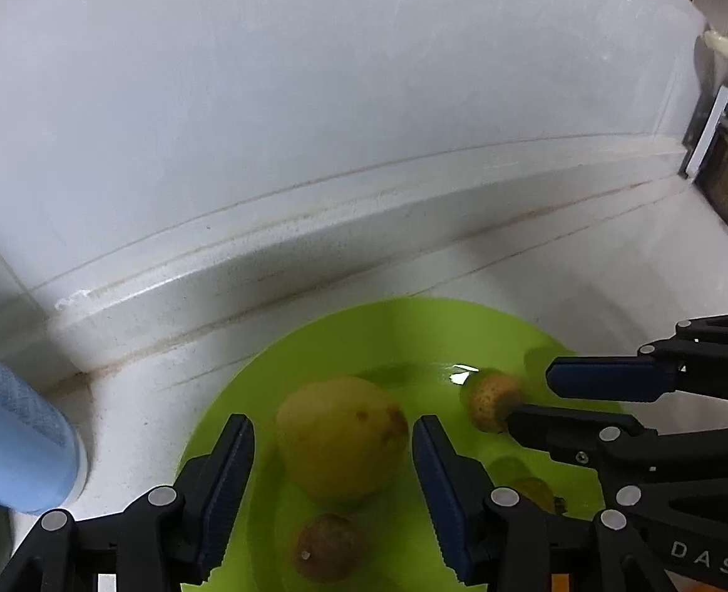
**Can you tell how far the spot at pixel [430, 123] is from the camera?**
20.1 cm

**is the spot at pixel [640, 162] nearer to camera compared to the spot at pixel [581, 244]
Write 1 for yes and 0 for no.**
0

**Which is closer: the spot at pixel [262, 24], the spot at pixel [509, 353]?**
the spot at pixel [262, 24]

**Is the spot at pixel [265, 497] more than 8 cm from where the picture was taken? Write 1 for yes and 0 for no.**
1

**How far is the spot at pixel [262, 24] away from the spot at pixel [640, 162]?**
40.5 cm

